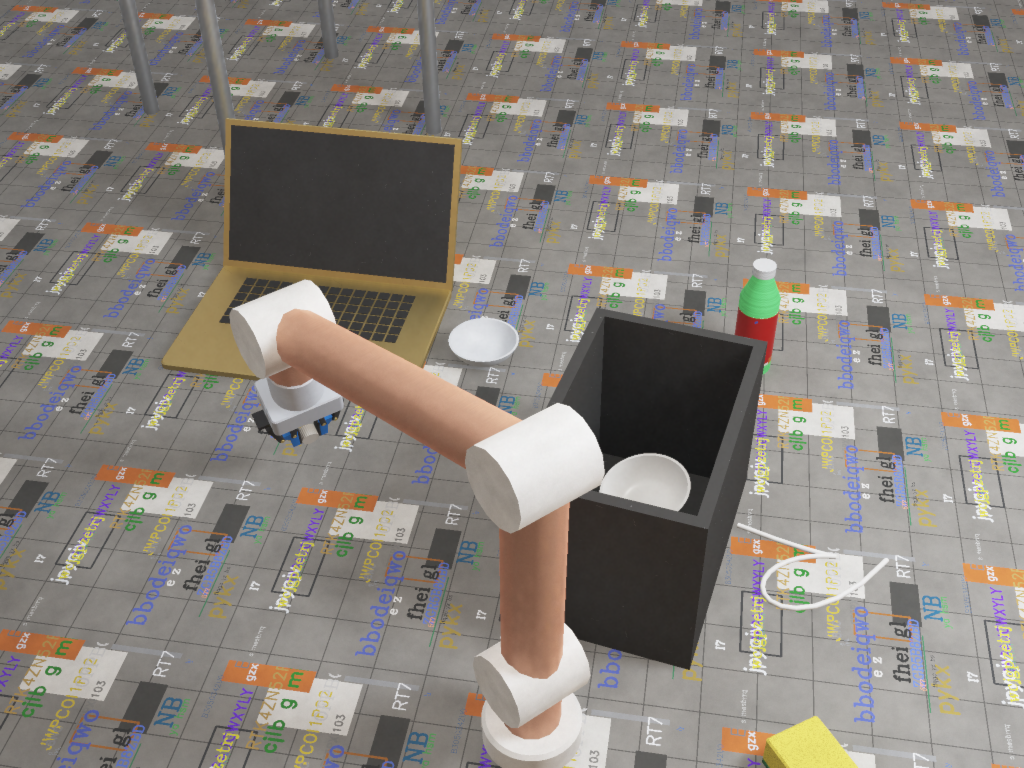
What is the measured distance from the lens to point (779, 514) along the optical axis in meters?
1.460

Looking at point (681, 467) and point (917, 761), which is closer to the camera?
point (917, 761)

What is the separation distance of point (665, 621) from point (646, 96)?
1.289 meters

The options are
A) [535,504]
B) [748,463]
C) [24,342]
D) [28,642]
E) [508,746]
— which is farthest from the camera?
[24,342]

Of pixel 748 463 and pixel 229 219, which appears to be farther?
pixel 229 219

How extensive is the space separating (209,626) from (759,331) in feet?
2.584

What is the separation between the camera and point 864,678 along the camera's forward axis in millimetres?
1280

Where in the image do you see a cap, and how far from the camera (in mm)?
[308, 434], 1446 mm

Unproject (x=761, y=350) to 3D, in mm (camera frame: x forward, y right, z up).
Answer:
(1350, 277, 37)

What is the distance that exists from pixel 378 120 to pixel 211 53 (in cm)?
43.4

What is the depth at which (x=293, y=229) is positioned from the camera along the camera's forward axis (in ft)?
5.971

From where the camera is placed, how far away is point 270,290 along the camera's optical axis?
1.801 metres

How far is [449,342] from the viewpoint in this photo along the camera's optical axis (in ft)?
5.494

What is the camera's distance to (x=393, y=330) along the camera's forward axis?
172.4 cm

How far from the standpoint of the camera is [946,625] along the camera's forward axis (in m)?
1.330

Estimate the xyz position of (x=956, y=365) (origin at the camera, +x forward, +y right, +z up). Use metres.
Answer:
(1.666, 0.610, 0.025)

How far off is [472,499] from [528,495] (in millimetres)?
559

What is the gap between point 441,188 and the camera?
176.4 centimetres
